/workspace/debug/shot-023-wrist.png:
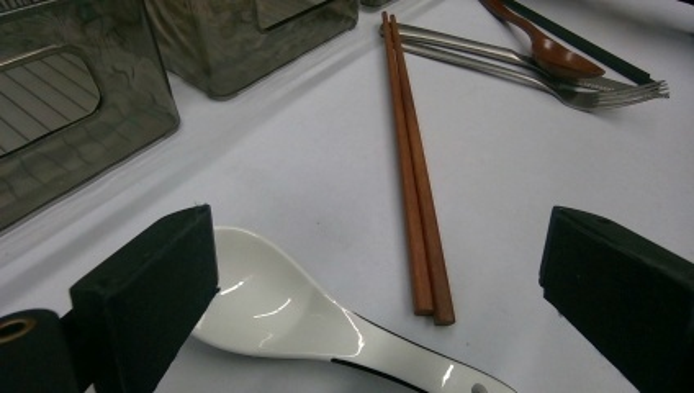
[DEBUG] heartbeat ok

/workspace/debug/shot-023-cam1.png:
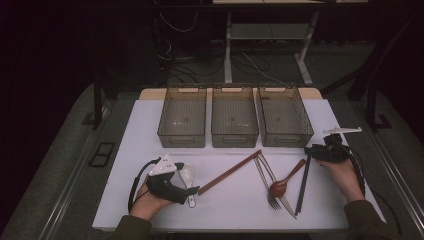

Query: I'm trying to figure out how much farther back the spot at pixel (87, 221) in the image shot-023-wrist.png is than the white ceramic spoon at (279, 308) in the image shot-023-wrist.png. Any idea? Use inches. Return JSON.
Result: {"estimate_in": 1.0}
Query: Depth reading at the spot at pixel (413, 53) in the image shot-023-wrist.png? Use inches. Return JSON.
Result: {"estimate_in": 10.8}
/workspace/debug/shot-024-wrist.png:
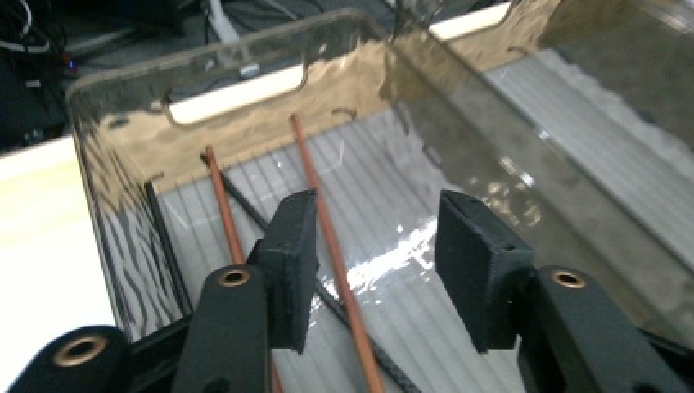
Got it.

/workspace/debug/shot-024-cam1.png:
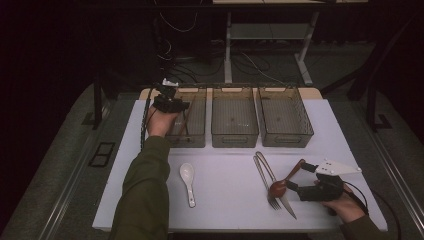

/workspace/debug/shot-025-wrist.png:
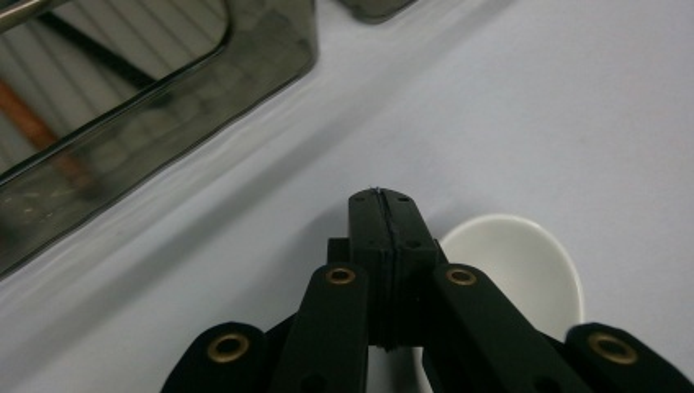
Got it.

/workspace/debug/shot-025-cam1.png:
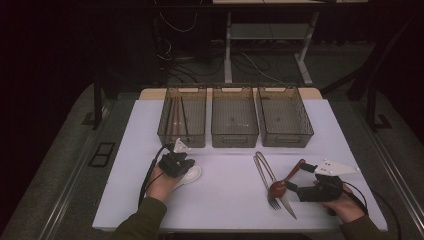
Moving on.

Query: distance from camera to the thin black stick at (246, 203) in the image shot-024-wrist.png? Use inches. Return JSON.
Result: {"estimate_in": 8.5}
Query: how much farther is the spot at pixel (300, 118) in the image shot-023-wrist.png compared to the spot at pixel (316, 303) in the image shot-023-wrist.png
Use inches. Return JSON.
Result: {"estimate_in": 3.2}
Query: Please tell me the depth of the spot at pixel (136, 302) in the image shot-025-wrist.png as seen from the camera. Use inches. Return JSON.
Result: {"estimate_in": 4.1}
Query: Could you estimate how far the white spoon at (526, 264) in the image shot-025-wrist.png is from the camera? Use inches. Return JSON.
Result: {"estimate_in": 3.8}
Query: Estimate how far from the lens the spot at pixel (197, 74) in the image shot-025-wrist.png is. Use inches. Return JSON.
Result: {"estimate_in": 4.1}
